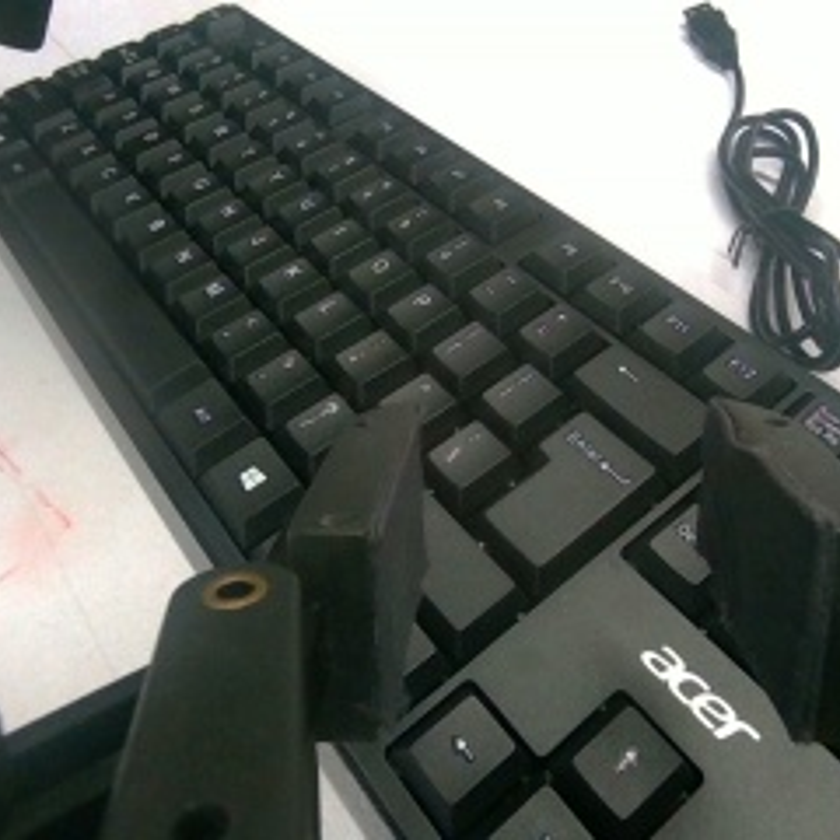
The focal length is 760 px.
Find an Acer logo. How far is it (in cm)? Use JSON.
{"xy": [663, 663], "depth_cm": 13.6}
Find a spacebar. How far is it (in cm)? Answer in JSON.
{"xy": [155, 358], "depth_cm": 18.7}
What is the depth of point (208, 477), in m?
0.164
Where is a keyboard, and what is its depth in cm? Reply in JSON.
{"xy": [292, 271], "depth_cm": 20.2}
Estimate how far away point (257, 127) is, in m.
0.250
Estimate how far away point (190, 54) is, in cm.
28.5
